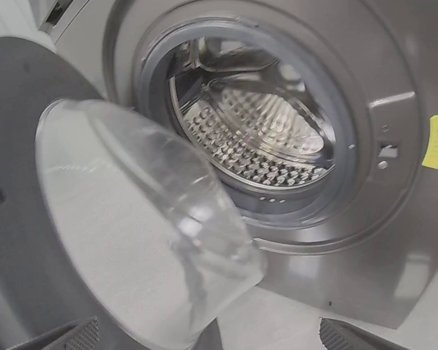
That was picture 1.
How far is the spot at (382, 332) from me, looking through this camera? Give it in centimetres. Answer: About 40.6 centimetres.
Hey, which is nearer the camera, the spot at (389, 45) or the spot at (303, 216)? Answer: Closer: the spot at (389, 45)
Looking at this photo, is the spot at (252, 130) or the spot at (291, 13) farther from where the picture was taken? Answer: It's the spot at (252, 130).
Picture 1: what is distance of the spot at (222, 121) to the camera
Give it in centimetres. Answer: Depth: 66.1 centimetres.
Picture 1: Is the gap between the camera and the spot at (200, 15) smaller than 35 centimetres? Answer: Yep.
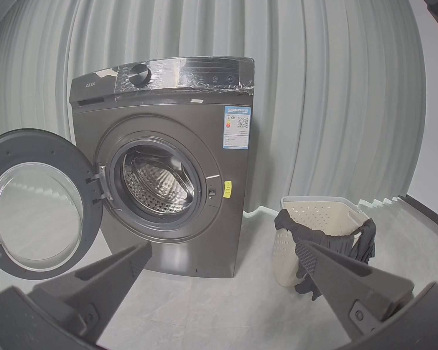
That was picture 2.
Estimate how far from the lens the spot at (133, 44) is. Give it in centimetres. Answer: Its depth is about 67.1 centimetres.
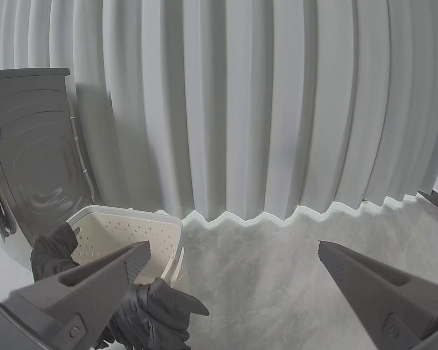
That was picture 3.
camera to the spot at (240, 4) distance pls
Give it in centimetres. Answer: Looks like 54.1 centimetres.
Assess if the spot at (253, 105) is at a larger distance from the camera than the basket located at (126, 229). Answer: Yep.
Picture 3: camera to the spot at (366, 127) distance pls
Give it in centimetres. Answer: Around 73.7 centimetres.
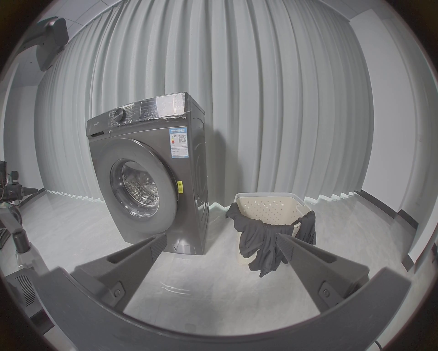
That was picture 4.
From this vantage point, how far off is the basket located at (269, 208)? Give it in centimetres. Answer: About 69.9 centimetres.
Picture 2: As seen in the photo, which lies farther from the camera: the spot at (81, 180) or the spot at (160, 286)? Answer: the spot at (160, 286)
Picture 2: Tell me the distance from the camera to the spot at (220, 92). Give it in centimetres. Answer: The depth is 34.3 centimetres.
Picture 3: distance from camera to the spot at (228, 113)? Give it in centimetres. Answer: It's roughly 78.8 centimetres from the lens.
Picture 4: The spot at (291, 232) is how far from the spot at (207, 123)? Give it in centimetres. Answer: Roughly 89.6 centimetres in a straight line.
